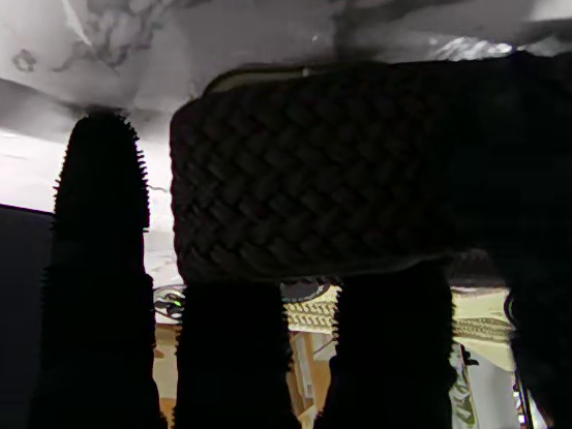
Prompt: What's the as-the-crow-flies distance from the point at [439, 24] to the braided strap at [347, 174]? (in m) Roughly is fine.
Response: 0.03

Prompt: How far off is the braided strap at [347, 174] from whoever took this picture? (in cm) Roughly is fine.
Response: 10

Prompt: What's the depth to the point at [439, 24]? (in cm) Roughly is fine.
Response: 10

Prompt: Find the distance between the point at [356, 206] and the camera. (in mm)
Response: 97

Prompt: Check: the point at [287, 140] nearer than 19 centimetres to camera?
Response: Yes

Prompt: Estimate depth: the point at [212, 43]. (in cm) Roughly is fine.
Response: 10

